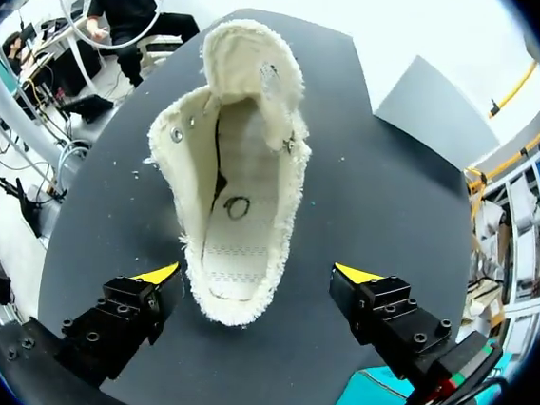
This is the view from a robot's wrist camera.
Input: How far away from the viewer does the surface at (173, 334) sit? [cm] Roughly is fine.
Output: about 14 cm
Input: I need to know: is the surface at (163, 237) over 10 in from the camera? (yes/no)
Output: no
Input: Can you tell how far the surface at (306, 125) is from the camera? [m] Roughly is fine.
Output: about 0.24 m
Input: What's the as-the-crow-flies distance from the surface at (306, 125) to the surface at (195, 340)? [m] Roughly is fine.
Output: about 0.27 m
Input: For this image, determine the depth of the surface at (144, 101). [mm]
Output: about 219 mm
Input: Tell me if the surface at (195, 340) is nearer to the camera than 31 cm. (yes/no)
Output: yes
